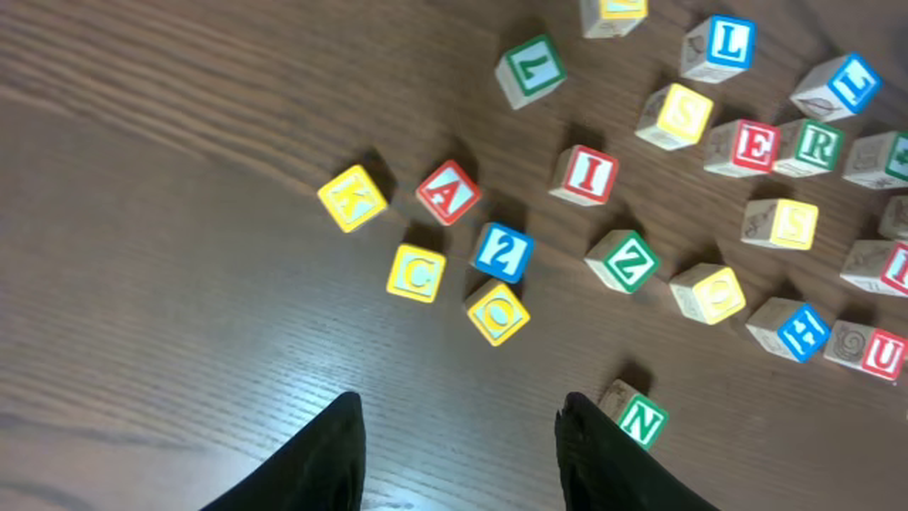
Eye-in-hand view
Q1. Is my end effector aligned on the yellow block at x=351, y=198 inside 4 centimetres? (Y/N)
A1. N.

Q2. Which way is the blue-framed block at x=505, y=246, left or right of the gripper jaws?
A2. Right.

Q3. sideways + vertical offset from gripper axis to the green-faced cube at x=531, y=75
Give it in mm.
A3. Right 45 millimetres, up 47 millimetres.

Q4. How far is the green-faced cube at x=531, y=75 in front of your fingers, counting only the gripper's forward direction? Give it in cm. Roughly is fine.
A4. Roughly 23 centimetres.

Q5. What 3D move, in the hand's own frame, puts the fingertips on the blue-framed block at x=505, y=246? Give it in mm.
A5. Right 30 millimetres, down 47 millimetres, forward 187 millimetres.

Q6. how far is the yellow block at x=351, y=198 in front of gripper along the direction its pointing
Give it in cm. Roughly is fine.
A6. Roughly 19 centimetres.

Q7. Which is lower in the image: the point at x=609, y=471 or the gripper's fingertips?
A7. The point at x=609, y=471.

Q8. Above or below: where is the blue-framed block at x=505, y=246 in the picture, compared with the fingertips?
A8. Above.

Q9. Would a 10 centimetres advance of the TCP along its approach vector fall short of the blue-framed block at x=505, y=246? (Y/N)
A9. Y.

